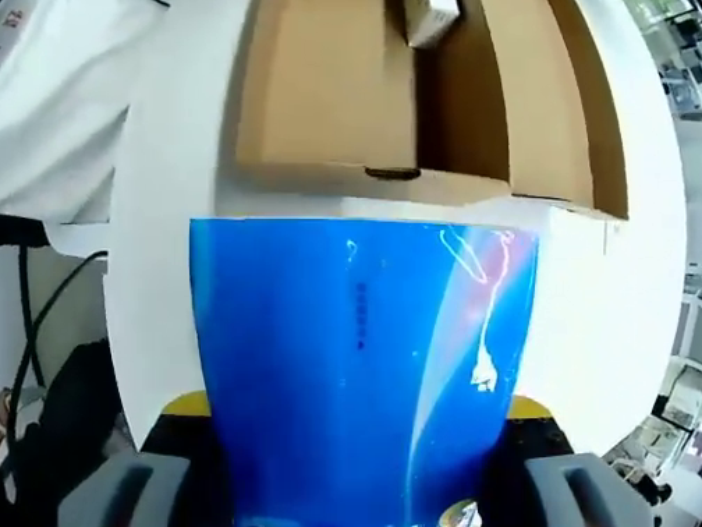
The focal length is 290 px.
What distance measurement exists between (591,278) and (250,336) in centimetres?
41.4

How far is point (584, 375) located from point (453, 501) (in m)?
0.415

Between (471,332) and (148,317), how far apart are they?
0.247m

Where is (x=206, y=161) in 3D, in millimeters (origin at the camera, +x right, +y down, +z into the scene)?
(-116, -82, 205)

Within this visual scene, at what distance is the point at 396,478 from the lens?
0.204 feet

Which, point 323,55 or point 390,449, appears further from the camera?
point 323,55

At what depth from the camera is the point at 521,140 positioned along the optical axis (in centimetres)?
15.4

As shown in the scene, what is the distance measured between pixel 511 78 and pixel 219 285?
21.3cm

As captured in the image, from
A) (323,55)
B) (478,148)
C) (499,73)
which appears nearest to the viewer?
(499,73)

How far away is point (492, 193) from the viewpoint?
6.17 inches

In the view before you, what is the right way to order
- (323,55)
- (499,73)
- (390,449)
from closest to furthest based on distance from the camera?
(390,449)
(499,73)
(323,55)

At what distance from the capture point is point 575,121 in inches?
7.58

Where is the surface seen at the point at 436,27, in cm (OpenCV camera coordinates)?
(7.5, -20.4, 18.5)

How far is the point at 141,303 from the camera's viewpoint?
0.663ft

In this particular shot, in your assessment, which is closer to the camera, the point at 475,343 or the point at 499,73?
the point at 475,343

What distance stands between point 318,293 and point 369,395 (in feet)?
0.086

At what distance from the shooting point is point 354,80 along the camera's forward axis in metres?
0.216

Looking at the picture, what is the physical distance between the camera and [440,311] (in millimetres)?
63

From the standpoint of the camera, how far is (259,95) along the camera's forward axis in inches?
8.13

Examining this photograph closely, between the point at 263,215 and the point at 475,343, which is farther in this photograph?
the point at 263,215

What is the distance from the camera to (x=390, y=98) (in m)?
0.223

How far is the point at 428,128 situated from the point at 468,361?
221 millimetres

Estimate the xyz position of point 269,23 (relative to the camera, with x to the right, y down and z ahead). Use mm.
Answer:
(-77, -228, 201)
